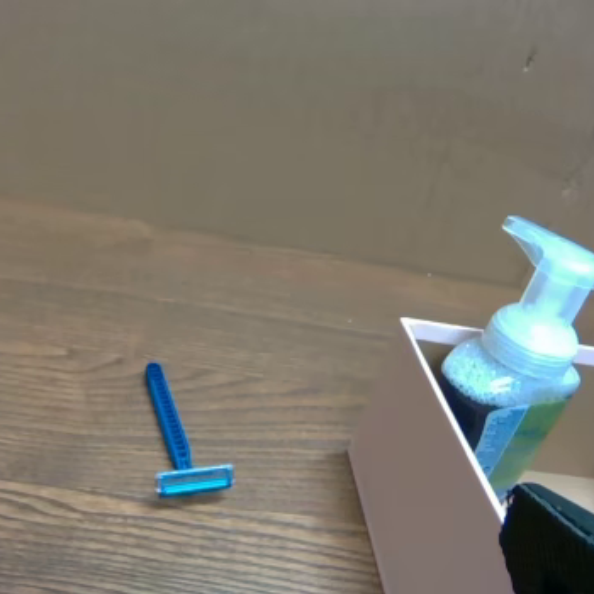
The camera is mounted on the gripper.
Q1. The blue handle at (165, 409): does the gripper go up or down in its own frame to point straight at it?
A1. down

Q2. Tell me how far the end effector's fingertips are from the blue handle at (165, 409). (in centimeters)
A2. 26.2 centimeters

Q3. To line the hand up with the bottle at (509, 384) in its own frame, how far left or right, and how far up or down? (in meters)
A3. 0.134 meters to the right, then 0.081 meters down

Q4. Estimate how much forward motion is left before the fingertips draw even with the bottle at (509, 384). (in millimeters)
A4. 155 millimeters

